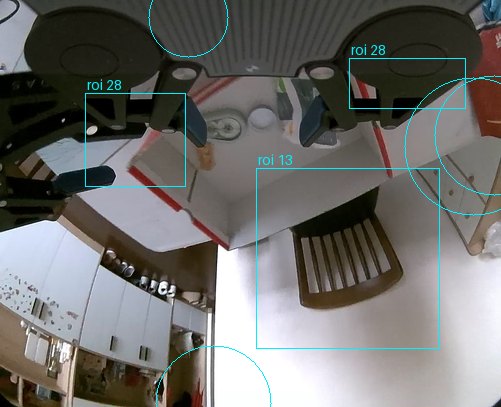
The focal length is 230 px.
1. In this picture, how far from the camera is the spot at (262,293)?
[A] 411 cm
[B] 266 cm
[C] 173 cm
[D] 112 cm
D
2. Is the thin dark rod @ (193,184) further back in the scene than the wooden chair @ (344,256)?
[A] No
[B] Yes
A
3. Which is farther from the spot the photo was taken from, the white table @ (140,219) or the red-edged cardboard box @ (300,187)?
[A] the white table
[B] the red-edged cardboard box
A
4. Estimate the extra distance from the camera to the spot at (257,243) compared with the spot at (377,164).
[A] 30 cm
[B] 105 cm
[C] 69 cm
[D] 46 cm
B
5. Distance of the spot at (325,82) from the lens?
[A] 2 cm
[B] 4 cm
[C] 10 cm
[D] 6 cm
D
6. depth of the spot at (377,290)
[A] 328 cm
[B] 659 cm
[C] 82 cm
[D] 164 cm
C
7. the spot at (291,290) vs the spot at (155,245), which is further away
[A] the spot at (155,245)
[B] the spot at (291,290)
B
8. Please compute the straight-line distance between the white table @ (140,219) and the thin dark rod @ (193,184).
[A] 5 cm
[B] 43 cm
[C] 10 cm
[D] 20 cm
D
